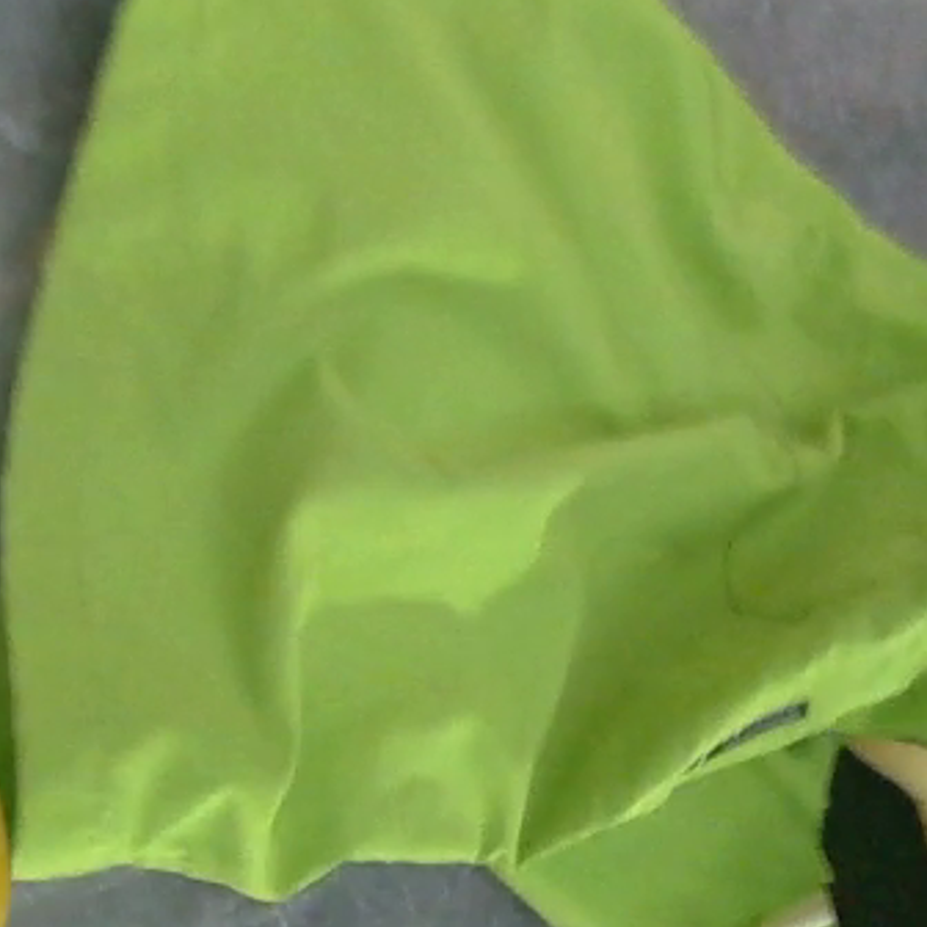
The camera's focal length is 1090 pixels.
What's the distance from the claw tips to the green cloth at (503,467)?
About 20.5 centimeters.

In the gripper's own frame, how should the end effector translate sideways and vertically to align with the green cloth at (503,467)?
2.5 centimeters to the right, 7.4 centimeters down.

